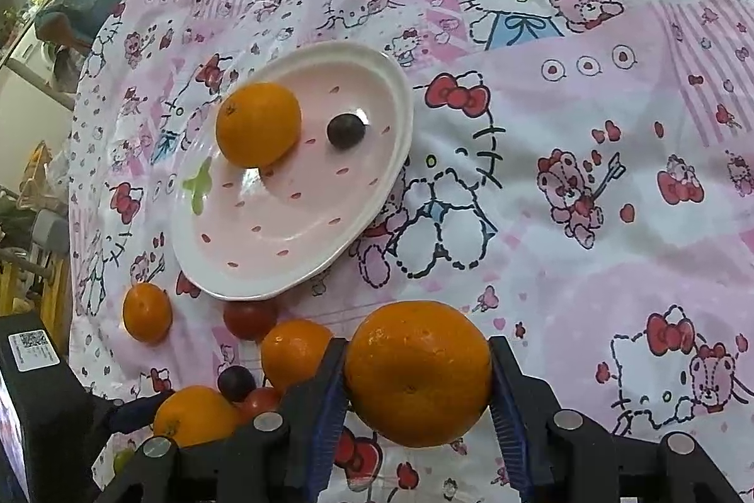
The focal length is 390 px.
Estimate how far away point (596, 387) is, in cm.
14.5
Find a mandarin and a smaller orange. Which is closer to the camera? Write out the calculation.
Mandarin: at (417, 369), depth ≈ 9.3 cm
Smaller orange: at (148, 315), depth ≈ 23.0 cm
Compare the depths: 9.3 < 23.0
Closer: mandarin
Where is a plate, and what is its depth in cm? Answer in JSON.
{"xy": [249, 236], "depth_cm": 25.3}
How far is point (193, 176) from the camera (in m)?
0.270
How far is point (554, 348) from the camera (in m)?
0.162
